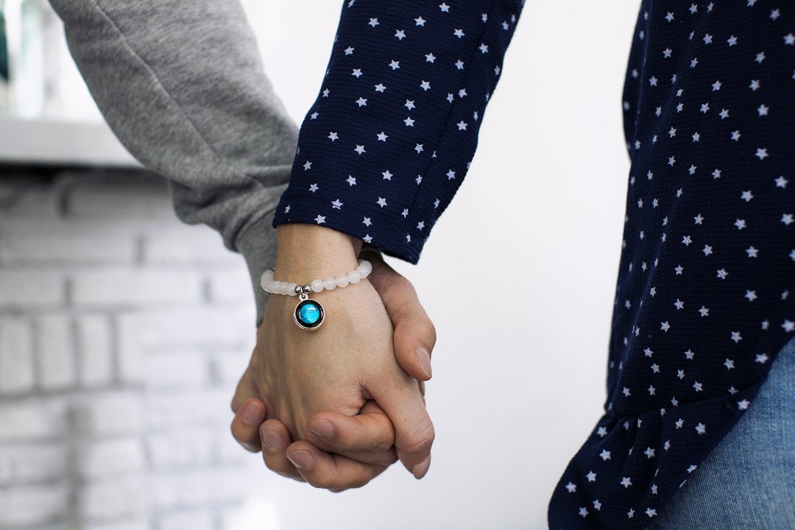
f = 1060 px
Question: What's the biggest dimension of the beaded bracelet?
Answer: 0.065 m.

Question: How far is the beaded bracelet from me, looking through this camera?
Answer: 0.632 m.

